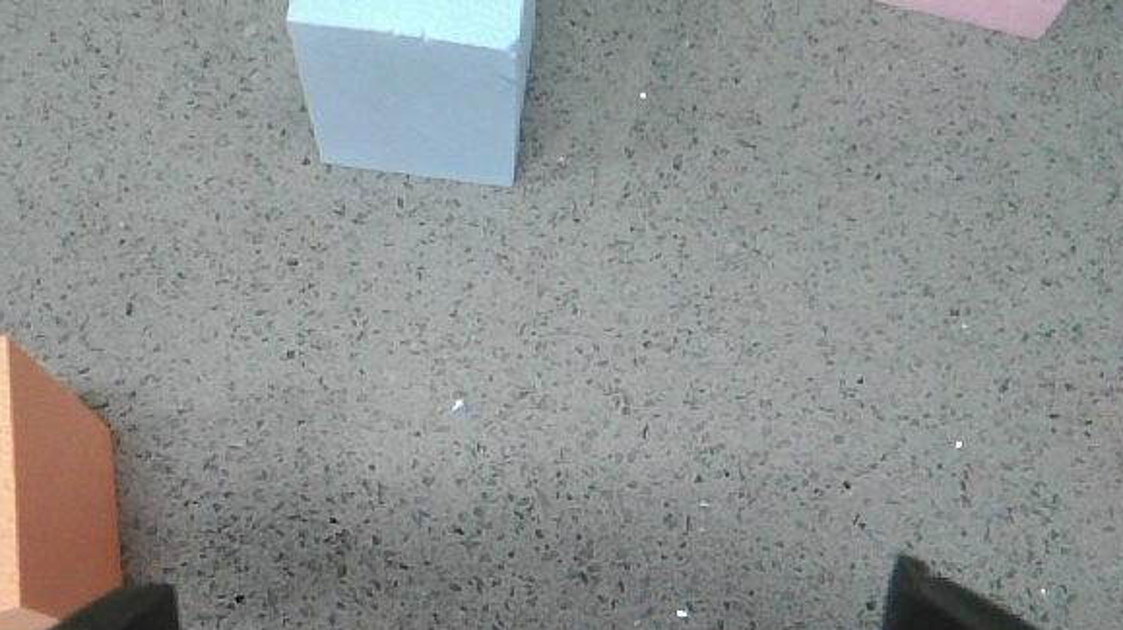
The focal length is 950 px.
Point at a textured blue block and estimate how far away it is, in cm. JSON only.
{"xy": [416, 86], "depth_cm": 25.7}
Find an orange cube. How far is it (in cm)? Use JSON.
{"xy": [10, 470], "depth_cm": 19.7}
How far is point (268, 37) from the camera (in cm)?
31.2
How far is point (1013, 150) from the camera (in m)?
0.31
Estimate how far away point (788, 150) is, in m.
0.30
